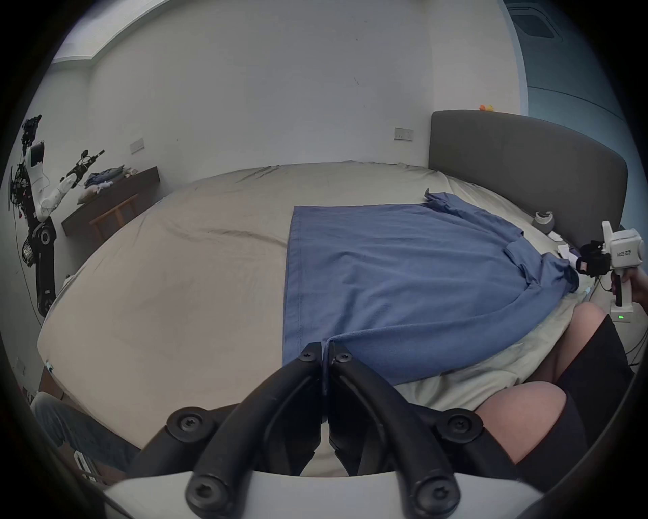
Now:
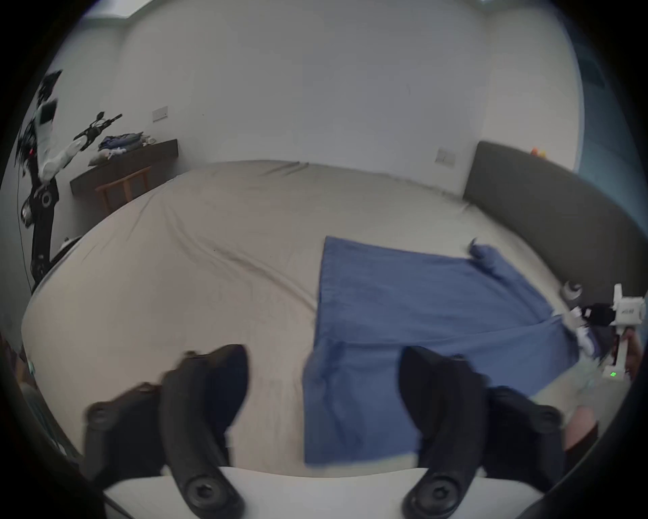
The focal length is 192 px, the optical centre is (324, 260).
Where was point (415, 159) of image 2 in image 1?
[375, 141]
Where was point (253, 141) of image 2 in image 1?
[226, 155]
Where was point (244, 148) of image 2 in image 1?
[219, 162]
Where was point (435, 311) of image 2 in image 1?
[388, 236]
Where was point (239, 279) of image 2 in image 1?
[229, 241]
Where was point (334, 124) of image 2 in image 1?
[295, 125]
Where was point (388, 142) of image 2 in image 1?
[347, 131]
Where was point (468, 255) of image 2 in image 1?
[423, 201]
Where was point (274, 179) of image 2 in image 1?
[250, 182]
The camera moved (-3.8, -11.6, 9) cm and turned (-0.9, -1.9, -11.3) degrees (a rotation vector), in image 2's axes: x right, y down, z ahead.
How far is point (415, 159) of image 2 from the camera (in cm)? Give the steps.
Same point in image 1: (375, 141)
Lens distortion: too large to triangulate
Depth by eye ≈ 112.9 cm
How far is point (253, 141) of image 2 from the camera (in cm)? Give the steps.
Same point in image 1: (226, 155)
Lens distortion: too large to triangulate
Depth by eye ≈ 106.9 cm
